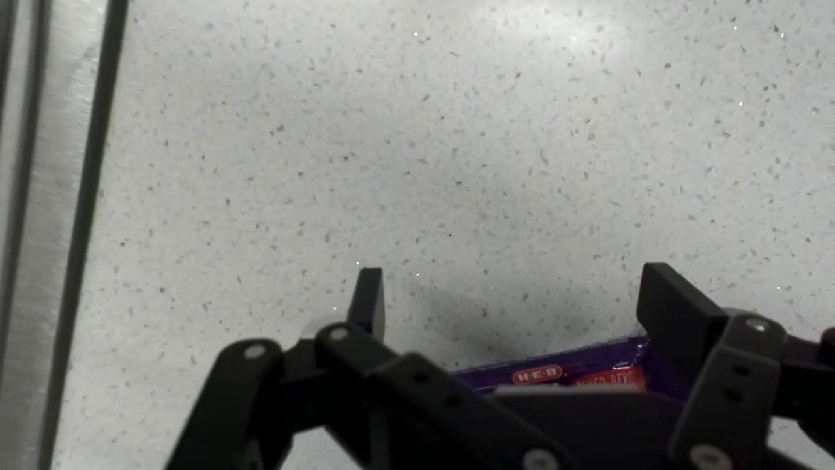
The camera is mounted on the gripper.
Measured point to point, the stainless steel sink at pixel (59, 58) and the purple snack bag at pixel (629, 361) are 28.0 centimetres apart.
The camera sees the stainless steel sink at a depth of 20.4 centimetres.
